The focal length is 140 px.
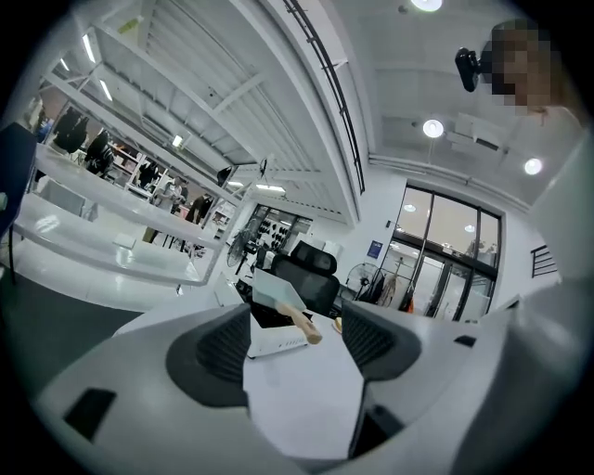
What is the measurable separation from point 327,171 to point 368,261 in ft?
8.53

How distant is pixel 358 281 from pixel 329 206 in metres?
2.28

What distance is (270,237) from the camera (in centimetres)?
523.3

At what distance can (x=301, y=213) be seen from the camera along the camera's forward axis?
4911 millimetres

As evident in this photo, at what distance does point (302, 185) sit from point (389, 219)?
8.729 feet

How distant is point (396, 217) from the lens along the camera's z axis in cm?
353.2

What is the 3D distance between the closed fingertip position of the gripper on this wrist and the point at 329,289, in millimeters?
928

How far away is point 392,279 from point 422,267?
114.9 centimetres

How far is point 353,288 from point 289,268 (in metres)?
3.05

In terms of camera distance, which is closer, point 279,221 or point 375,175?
point 375,175

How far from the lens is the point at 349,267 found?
12.027ft

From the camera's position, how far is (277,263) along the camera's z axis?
2.850ft

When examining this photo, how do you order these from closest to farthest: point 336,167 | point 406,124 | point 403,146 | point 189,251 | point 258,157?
1. point 258,157
2. point 189,251
3. point 336,167
4. point 406,124
5. point 403,146

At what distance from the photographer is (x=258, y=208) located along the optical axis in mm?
5565

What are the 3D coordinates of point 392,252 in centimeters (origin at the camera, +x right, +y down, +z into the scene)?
(262.1, 41.6, 349.8)

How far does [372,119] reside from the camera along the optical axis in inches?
114.58

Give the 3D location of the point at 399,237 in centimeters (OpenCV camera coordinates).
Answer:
(289.0, -2.7, 351.4)

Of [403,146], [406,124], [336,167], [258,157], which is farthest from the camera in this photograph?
[403,146]

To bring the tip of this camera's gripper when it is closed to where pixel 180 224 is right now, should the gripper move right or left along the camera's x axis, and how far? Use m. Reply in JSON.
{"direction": "left", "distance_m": 1.052}

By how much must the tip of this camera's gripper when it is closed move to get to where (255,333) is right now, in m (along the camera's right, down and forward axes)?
(-0.103, 0.161, 0.162)

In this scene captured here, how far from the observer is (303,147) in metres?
2.18

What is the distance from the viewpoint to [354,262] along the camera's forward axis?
3.67m

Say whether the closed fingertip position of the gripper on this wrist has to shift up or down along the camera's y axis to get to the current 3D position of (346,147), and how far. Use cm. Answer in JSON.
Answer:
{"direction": "up", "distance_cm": 144.1}

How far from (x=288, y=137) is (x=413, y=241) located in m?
4.06

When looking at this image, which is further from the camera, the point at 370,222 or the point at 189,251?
the point at 370,222

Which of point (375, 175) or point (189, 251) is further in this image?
point (375, 175)

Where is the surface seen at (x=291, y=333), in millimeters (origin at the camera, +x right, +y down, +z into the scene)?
(-16, 249, 324)
